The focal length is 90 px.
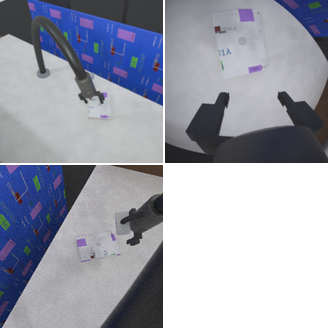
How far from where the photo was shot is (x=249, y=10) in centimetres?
17.4

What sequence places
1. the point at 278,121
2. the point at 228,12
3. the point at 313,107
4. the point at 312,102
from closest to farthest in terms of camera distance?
1. the point at 228,12
2. the point at 278,121
3. the point at 312,102
4. the point at 313,107

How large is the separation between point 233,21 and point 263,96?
9.50 inches

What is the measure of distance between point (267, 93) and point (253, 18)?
0.765 ft

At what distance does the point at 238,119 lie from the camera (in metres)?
0.28

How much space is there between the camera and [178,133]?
0.743 feet

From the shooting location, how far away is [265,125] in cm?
33.6

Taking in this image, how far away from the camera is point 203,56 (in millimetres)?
196

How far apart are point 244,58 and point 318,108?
621mm

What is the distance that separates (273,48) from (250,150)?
0.27 metres

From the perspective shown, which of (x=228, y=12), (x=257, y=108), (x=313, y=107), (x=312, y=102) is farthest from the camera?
(x=313, y=107)

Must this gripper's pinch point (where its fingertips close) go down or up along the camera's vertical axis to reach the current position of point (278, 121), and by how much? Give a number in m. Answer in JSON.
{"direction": "down", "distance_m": 0.166}

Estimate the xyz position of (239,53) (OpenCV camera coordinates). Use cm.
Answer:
(-1.7, -6.7, 20.3)

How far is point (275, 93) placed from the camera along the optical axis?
0.30m

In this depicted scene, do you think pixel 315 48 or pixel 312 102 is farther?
pixel 312 102

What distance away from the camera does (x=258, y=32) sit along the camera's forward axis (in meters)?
0.20

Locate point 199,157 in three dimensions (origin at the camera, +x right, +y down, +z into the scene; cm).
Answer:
(-21.9, 36.2, 25.8)

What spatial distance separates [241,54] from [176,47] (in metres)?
0.17

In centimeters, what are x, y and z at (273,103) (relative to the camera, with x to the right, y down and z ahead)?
(10.0, 8.2, 31.0)

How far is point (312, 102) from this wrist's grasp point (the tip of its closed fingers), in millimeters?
528

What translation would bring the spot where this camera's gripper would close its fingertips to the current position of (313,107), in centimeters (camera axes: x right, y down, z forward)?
(44.9, 15.8, 34.7)

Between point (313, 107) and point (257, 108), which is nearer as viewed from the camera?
point (257, 108)

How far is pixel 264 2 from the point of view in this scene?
0.19 m

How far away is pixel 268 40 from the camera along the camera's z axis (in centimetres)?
23.6

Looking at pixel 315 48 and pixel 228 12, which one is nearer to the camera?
pixel 228 12

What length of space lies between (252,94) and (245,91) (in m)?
0.03

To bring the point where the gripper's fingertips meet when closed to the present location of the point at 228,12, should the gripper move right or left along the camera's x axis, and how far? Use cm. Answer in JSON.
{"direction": "left", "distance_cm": 5.2}
